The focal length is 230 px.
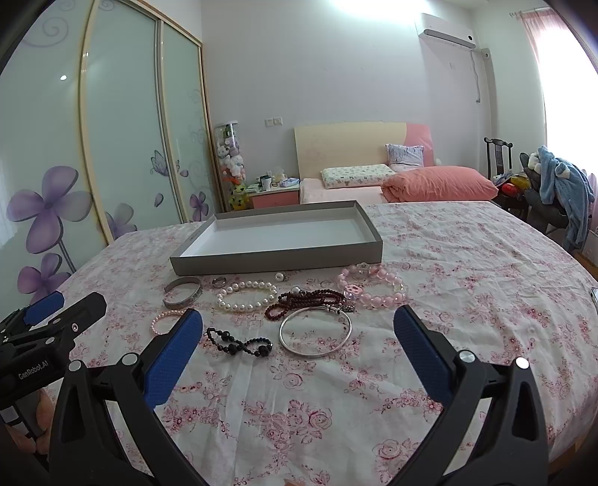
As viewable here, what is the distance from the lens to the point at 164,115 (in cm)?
129.2

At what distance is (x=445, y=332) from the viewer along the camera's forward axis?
18.3 cm

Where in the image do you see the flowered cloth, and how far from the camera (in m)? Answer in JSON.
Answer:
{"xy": [467, 261], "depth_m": 0.281}

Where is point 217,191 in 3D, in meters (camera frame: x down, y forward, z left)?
(-0.547, 2.333, 0.866)

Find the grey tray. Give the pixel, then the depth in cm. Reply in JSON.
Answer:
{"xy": [277, 257], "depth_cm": 31.6}

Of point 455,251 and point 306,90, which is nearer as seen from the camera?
point 455,251

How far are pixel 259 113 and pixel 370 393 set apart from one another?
8.041ft

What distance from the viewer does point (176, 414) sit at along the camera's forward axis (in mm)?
134

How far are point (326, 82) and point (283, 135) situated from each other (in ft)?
2.419

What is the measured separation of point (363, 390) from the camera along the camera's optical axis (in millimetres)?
151

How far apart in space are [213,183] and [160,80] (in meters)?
1.237

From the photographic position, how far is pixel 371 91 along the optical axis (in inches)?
76.16

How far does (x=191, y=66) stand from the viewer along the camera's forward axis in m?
1.583

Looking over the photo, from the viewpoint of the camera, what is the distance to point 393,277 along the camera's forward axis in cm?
27.3

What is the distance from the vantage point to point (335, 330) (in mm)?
217

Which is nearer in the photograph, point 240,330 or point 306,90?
point 240,330

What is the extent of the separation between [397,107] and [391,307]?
2505 millimetres

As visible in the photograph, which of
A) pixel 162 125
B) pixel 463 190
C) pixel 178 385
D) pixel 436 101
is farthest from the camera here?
pixel 436 101

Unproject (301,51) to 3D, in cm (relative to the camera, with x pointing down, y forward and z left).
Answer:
(-197.9, 177.0, -3.5)
